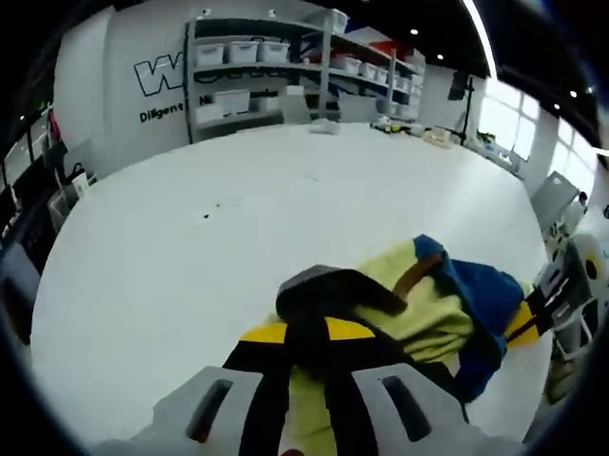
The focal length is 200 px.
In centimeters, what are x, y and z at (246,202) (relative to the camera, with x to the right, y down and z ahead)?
(-10.5, -4.2, 33.5)

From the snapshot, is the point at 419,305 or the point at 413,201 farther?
the point at 413,201

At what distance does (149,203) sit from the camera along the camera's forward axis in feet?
1.072

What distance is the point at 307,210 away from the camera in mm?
323

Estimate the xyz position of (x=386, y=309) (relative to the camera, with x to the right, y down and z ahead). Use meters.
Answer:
(0.067, 0.070, 0.153)

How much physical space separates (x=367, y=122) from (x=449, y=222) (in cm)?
127.5

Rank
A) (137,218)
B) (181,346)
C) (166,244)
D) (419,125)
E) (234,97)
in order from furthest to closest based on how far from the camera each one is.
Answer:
(234,97)
(419,125)
(137,218)
(166,244)
(181,346)

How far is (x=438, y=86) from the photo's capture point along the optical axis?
3.112 meters

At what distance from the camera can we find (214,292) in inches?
7.64

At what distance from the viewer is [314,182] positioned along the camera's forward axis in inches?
15.92

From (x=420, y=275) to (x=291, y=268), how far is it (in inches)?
5.85

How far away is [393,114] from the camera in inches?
124.37

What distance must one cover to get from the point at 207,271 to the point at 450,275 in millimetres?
279

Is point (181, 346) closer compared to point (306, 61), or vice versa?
point (181, 346)

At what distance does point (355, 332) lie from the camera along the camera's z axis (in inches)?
3.33

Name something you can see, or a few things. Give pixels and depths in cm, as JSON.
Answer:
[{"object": "white table", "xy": [190, 248], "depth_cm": 24.2}]

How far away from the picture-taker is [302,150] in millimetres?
584

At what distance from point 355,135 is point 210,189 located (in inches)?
27.36
